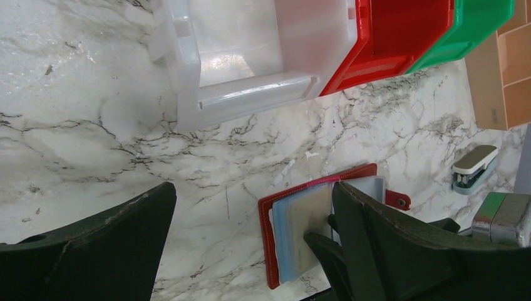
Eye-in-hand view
The horizontal offset in the image from the tool tip to the stapler at (473, 168) is 0.335 m right.
The stapler at (473, 168) appears at a camera distance of 0.428 m.
